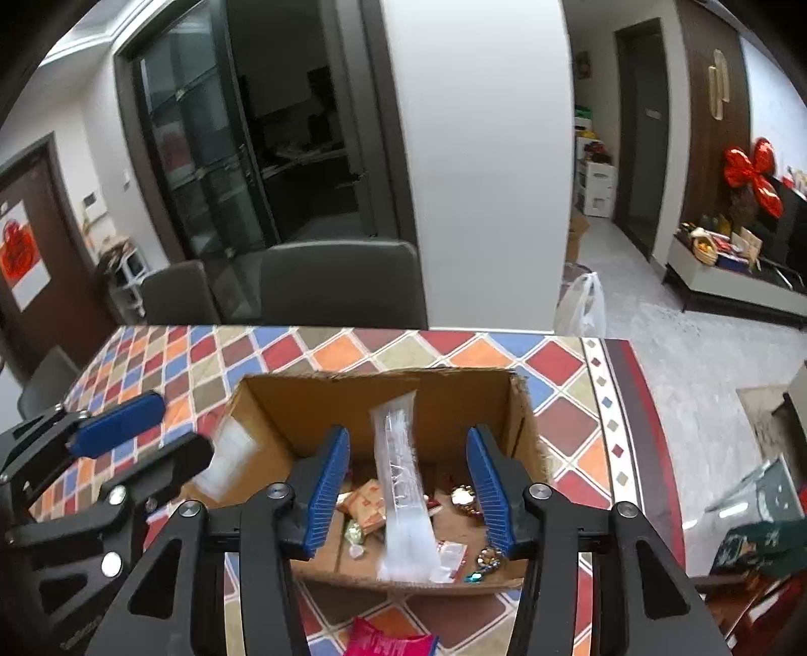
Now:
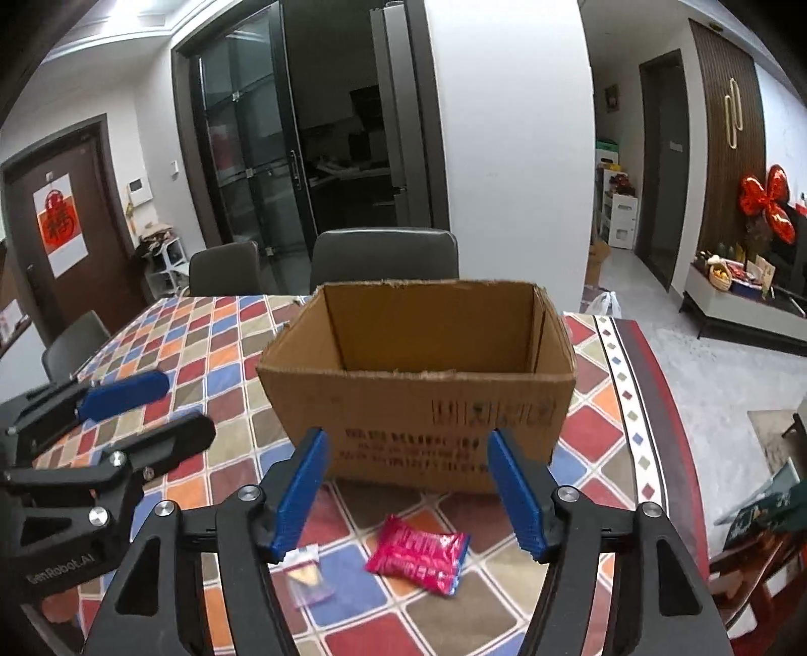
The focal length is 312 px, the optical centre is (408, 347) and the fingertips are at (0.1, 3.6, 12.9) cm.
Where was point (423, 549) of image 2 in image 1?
[392, 651]
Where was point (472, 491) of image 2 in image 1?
[439, 593]
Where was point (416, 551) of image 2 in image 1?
[385, 654]
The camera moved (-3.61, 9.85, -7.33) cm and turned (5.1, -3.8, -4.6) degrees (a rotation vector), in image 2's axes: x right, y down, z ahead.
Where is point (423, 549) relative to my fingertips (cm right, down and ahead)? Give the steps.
In image 1: (392, 651)
Lens distortion: too large to triangulate
Estimated depth ≈ 21.1 cm
Right of the camera ≈ 1.2 cm
Down from the camera ≈ 16.1 cm
Offset = (right, down, depth) - fingertips = (1.2, 16.1, 21.1) - (0.1, 3.6, 12.9) = (1.1, 12.5, 8.2) cm
Between the fingers? no
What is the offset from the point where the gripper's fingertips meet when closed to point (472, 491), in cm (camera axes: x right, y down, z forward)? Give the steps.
In image 1: (439, 593)
Lens distortion: too large to triangulate
Estimated depth ≈ 25.7 cm
Right of the camera ≈ 5.8 cm
Down from the camera ≈ 13.0 cm
Offset = (right, down, depth) - fingertips = (5.8, 13.0, 25.7) - (0.1, 3.6, 12.9) = (5.7, 9.4, 12.8) cm
Between the fingers? no
